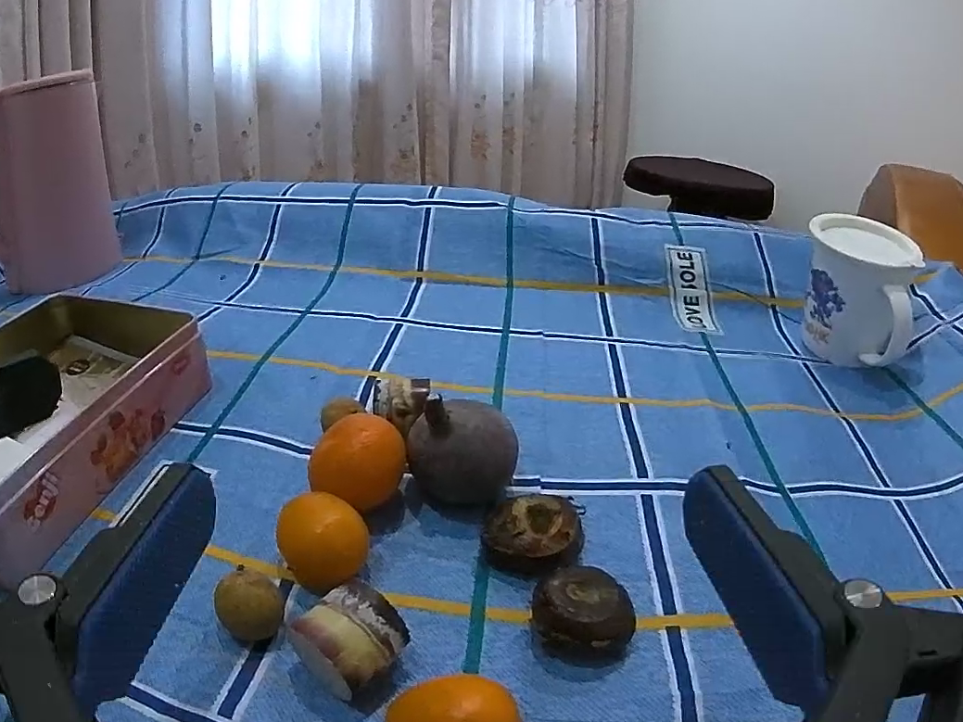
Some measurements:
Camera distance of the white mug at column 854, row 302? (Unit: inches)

~13.2 in

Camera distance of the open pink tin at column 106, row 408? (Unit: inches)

~9.5 in

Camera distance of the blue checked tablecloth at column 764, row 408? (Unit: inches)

~12.3 in

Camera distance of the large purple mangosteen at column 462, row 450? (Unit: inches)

~9.3 in

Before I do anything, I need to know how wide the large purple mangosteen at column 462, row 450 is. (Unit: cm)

~5.0 cm

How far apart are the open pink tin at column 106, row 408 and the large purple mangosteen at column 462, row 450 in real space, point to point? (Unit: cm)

~17.5 cm

